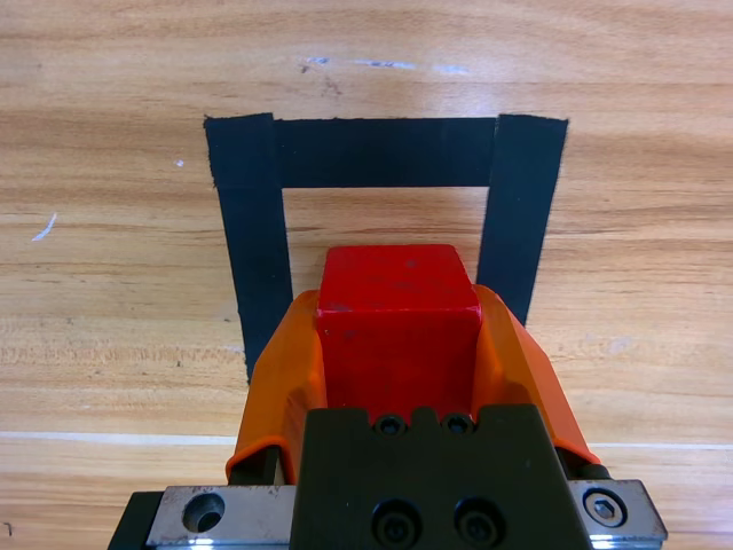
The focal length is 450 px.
**Tell me the distance from the viewpoint to the spot at (48, 297).**
158 mm

**Estimate the camera's range to the spot at (309, 313).**
120 mm

**Estimate the distance that separates the spot at (636, 64) and the spot at (667, 241).**
56 mm

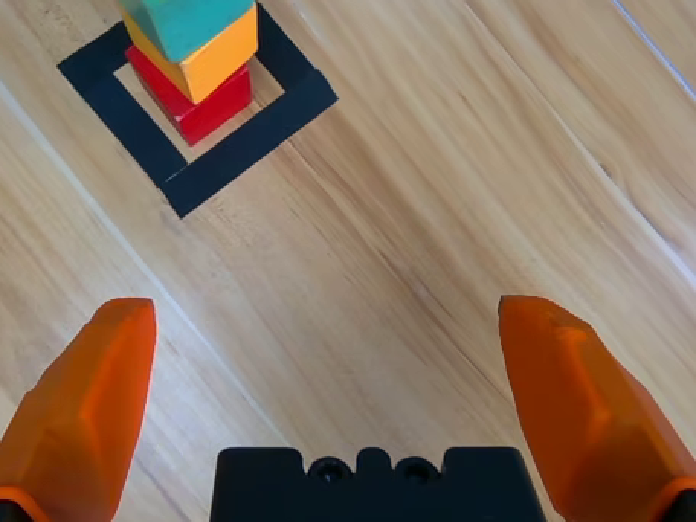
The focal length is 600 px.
**Tell me the distance from the viewpoint to the spot at (379, 357).**
301 mm

**Estimate the camera's range to the spot at (345, 342).**
300 mm

**Estimate the distance that separates the spot at (379, 357) and the spot at (380, 304).**
27 mm

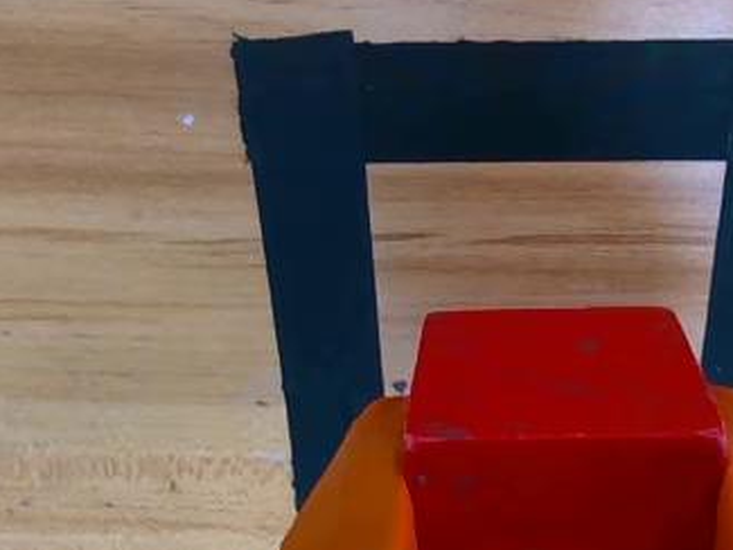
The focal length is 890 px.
**Tell me the distance from the viewpoint to the spot at (729, 235).**
153 mm

**Estimate the camera's range to the spot at (235, 93).**
157 mm

**Estimate the distance that separates the spot at (330, 361) and the spot at (7, 91).**
72 mm

